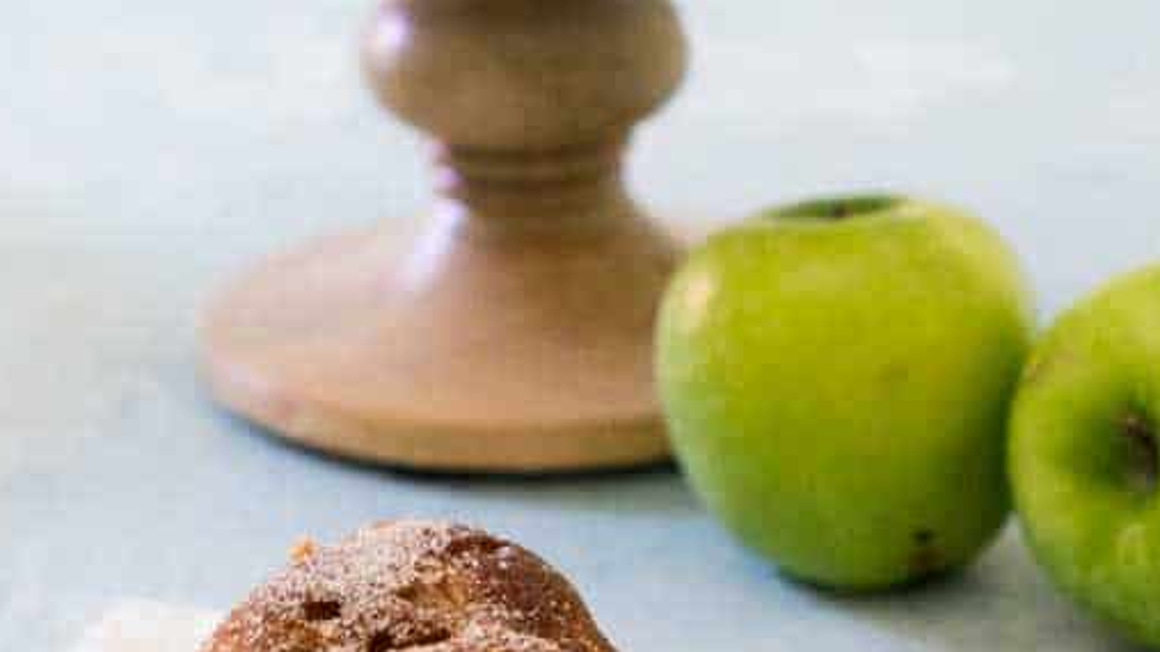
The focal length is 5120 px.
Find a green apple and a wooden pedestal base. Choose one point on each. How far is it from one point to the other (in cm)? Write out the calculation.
Green apple: pixel (849, 383), depth ≈ 102.3 cm
Wooden pedestal base: pixel (493, 236), depth ≈ 119.8 cm
Difference across the image ≈ 8.5 cm
Depth difference = 119.8 - 102.3 = 17.5 cm
Distance = sqrt(difference across the image^2 + depth difference^2) = sqrt(8.5^2 + 17.5^2) = 19.5 cm
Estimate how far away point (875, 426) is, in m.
1.027
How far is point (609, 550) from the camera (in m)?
1.091
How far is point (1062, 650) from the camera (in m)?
1.032
